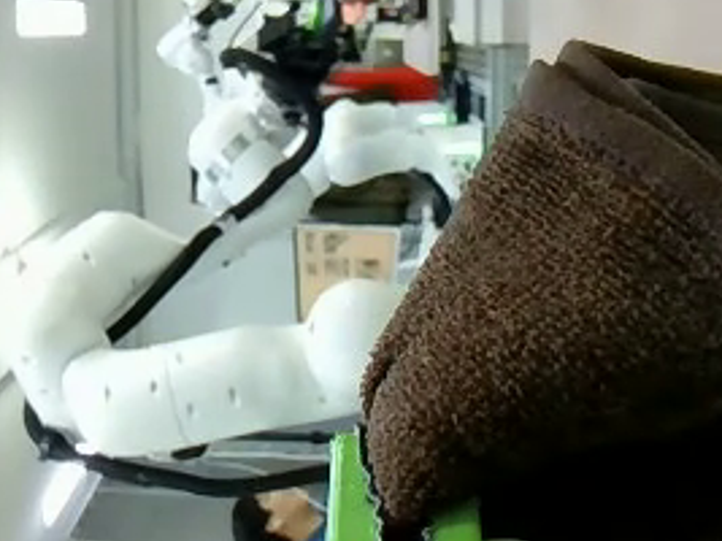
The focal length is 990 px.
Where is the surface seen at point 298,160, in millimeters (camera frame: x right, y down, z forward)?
(-76, -137, 1232)

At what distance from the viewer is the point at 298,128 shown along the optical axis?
1.22 meters

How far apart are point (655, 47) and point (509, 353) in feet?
1.92

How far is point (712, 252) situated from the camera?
0.363ft

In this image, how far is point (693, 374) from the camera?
11.4cm

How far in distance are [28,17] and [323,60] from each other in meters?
3.59

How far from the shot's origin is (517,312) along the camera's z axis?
118 mm

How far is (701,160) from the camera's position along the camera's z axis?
112mm

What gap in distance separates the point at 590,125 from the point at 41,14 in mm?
4714

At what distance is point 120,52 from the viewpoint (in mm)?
5739

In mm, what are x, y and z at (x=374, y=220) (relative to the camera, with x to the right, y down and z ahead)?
(48, -162, 3229)

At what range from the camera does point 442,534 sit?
0.12 metres

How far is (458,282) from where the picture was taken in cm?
12.4

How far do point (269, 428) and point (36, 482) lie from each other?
3822mm

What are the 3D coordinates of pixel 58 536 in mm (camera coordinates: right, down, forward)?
(-1440, 1321, 4548)

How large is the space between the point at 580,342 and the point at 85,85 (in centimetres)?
536.2

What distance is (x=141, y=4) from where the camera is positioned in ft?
19.28
